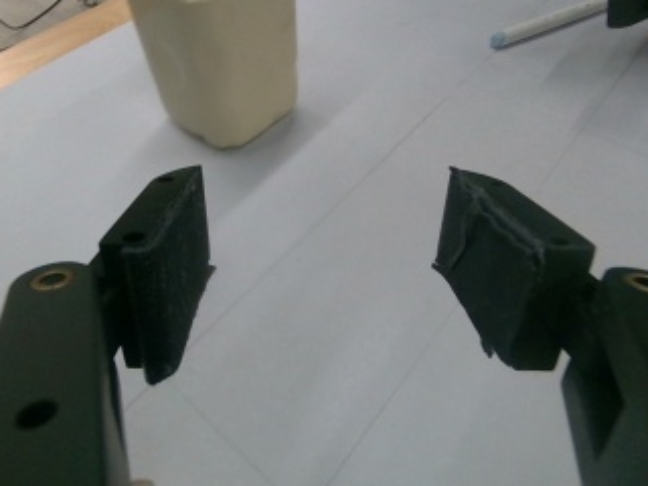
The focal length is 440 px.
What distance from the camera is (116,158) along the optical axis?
298 millimetres

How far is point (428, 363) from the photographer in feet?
0.71

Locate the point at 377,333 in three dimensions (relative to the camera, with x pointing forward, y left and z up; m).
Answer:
(0.226, -0.027, -0.046)

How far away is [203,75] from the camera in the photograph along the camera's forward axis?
24.7 cm

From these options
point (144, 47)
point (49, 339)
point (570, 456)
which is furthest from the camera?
point (144, 47)

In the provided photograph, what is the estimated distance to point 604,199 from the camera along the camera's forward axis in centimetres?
28.0

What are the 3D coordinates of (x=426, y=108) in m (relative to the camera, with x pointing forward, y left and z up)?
(0.331, -0.075, 0.100)

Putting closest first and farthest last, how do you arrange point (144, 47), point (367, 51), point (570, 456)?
point (570, 456)
point (144, 47)
point (367, 51)

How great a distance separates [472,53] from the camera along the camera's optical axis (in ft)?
1.23

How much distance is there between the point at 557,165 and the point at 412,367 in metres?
0.18

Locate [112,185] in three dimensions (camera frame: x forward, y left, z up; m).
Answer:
(0.283, 0.142, 0.039)

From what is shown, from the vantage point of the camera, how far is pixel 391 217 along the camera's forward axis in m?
0.27

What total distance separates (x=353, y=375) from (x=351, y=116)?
194 millimetres

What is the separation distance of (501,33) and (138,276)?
391 mm

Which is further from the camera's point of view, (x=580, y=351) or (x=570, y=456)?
(x=570, y=456)

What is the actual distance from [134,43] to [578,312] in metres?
0.42

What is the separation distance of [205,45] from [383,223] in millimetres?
142

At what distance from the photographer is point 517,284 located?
0.287 feet

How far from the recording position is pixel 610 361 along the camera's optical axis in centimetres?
7.1

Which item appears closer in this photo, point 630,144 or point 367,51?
point 630,144

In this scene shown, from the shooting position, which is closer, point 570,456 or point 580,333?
point 580,333

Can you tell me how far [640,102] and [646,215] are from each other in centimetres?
11.5

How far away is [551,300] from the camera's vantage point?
8.4 centimetres
